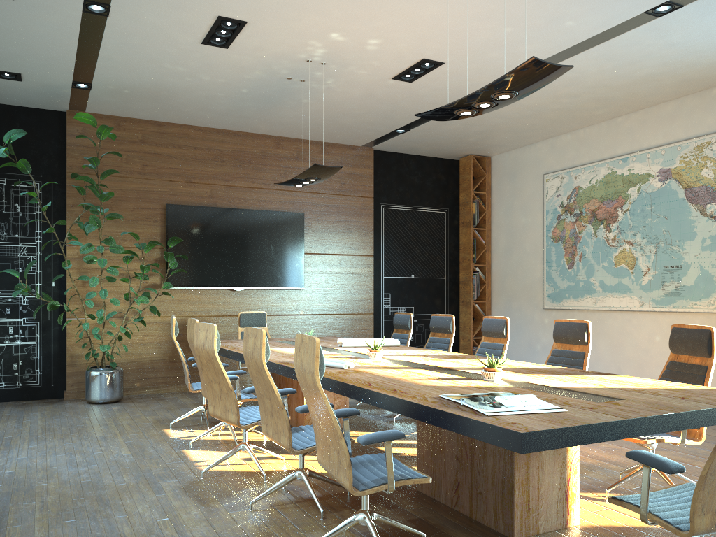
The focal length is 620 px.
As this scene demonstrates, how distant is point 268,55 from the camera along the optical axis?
616cm

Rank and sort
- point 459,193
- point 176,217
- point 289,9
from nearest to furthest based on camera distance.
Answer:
point 289,9 < point 176,217 < point 459,193

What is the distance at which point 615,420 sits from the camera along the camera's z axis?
2.57 metres

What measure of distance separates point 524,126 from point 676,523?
7.17 metres

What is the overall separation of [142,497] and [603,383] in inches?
118

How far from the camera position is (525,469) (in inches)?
133

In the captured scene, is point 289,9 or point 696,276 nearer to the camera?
point 289,9

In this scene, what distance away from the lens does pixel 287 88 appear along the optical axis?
7.13m

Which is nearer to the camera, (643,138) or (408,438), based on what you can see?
(408,438)

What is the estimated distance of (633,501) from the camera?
2654 mm

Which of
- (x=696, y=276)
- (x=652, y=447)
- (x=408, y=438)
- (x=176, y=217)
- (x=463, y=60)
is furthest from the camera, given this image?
(x=176, y=217)

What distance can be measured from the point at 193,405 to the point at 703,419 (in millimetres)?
5888

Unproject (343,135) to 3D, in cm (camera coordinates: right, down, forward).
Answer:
(-21, -240, 920)

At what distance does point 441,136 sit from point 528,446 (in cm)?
755

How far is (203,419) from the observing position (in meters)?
6.65

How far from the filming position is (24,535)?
3.41 metres

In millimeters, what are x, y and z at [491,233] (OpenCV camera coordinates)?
(2290, -1093, 10591)

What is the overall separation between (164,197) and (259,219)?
1355 mm

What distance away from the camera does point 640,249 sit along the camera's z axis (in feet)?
26.1

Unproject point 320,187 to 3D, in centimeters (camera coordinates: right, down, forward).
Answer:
(-58, -170, 955)

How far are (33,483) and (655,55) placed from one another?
667cm

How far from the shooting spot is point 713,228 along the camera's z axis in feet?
23.2

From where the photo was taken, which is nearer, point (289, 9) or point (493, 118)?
point (289, 9)
